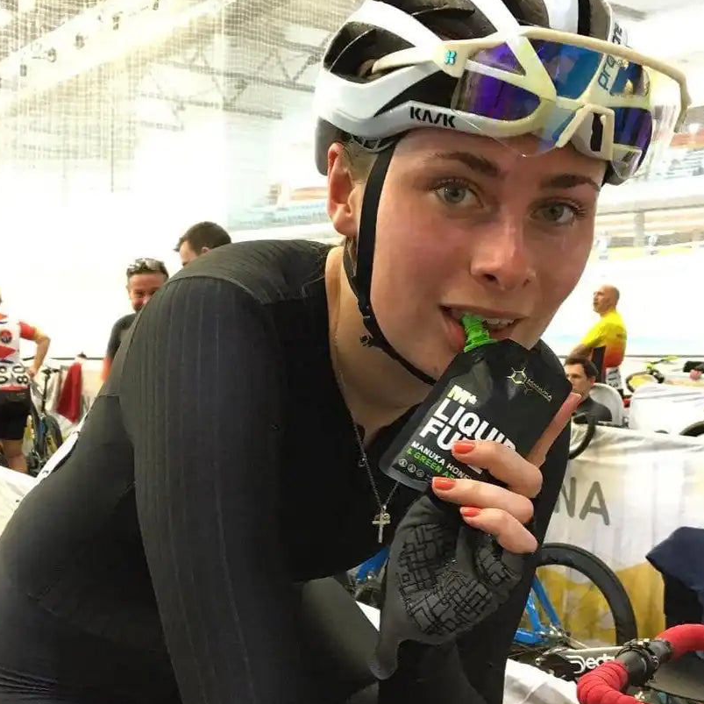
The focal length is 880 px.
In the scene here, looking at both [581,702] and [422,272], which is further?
[581,702]

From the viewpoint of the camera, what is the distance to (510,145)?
77cm

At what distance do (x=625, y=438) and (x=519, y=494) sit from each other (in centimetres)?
273

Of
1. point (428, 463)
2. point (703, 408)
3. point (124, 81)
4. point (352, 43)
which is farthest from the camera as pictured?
point (124, 81)

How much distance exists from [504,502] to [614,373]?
512cm

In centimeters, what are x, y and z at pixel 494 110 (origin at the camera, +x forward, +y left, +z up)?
(77, -12, 21)

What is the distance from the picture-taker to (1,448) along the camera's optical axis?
533 centimetres

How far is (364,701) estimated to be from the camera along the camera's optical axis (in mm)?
1124

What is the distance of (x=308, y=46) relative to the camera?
806cm

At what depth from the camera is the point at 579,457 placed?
11.3 feet

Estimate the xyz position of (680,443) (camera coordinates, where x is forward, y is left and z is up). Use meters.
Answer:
(3.15, -1.16, -0.32)

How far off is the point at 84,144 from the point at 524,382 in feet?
26.2

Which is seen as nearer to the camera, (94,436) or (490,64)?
(490,64)

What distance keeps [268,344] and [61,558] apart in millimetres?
380

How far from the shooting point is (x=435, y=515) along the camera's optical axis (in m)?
0.74

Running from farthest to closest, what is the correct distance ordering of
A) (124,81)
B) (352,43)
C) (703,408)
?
(124,81)
(703,408)
(352,43)

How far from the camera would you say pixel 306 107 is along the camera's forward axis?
822 centimetres

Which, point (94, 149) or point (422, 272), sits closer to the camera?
point (422, 272)

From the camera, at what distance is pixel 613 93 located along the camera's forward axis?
83 centimetres

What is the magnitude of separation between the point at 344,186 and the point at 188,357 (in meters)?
0.26

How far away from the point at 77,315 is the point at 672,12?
6200mm

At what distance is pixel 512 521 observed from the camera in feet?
2.36

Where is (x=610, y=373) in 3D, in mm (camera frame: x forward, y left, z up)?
(5571, -1620, -139)
